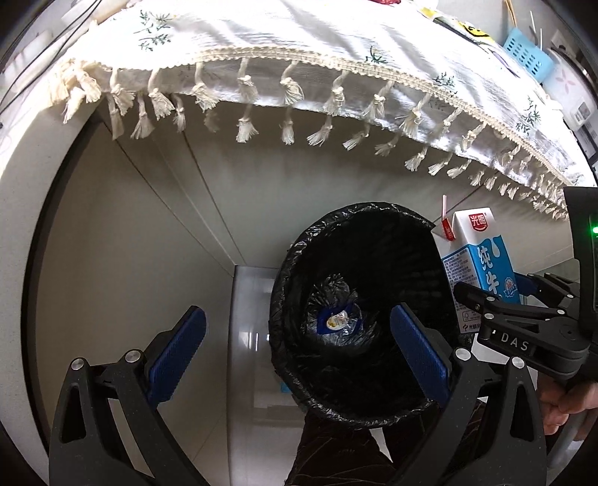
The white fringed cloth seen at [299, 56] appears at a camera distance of 9.8 cm.
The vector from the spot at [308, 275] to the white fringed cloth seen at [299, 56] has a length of 27.0 cm.
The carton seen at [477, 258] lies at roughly 14.8 cm from the camera.
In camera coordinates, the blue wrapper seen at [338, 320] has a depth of 46.6 cm.
